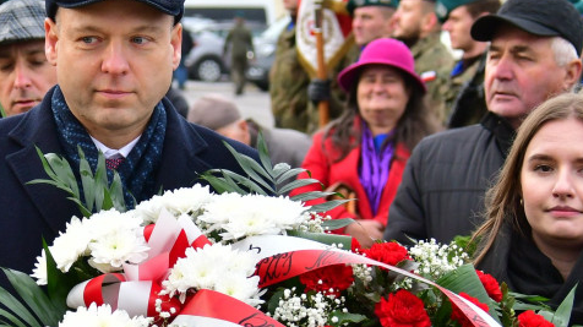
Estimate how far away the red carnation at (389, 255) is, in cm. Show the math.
Endpoints: (364, 253), (408, 253)
Actual size ≈ 8.9 cm
Apparent size = 408 - 364 = 44 px
Focal length ≈ 1260 px
Distance = focal length * actual size / apparent size = 1260 * 8.9 / 44 = 254.9 cm
